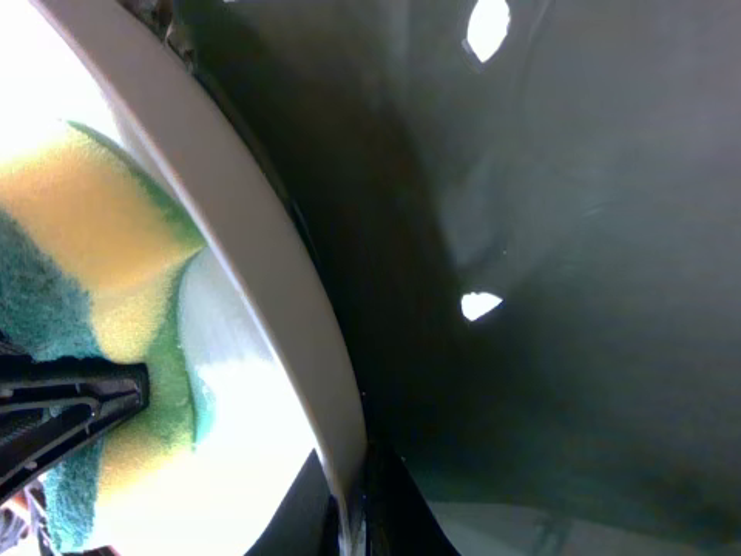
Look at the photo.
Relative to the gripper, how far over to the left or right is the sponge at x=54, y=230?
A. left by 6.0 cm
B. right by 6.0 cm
A. left by 6.0 cm
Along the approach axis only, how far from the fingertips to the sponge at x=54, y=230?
2.2 cm
